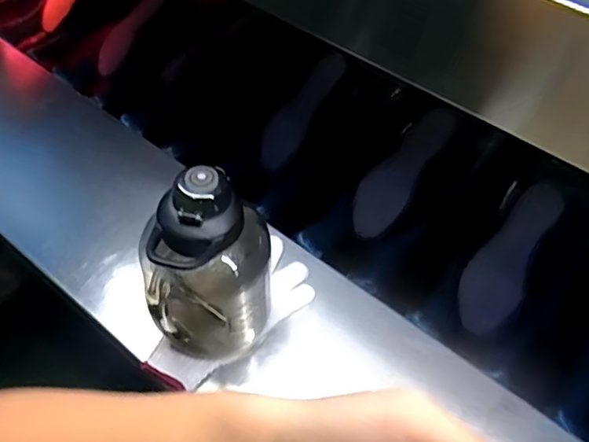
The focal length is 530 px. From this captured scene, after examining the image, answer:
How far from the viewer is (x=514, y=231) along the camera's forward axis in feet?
2.247

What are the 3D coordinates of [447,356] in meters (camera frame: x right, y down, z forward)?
(0.170, 0.151, 0.586)

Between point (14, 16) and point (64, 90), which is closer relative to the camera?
point (64, 90)

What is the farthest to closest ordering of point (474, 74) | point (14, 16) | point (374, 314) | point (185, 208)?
point (14, 16)
point (474, 74)
point (374, 314)
point (185, 208)

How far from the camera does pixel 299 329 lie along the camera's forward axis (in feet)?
2.057

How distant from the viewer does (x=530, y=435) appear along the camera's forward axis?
21.52 inches

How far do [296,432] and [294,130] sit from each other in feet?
2.166

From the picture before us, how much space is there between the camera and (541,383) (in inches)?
24.28

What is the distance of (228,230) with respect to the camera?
0.458 metres

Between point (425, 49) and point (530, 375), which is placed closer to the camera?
point (530, 375)

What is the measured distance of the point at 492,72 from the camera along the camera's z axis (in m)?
0.790

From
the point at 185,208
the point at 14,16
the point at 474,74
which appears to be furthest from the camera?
the point at 14,16

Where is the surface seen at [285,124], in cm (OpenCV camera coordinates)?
(-1.4, -15.4, 84.1)

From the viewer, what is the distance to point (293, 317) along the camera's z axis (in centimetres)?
63.1

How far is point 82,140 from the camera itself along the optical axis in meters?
0.833

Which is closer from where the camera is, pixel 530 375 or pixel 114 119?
pixel 530 375

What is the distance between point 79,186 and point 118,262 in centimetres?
22.3

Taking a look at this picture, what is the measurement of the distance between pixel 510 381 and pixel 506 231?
0.189 meters

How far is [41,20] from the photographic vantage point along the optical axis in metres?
0.995

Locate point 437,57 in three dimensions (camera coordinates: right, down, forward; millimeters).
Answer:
(217, -248, 801)

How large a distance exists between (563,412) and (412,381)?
184 millimetres

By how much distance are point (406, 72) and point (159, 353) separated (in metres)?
0.552

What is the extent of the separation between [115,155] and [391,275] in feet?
1.549
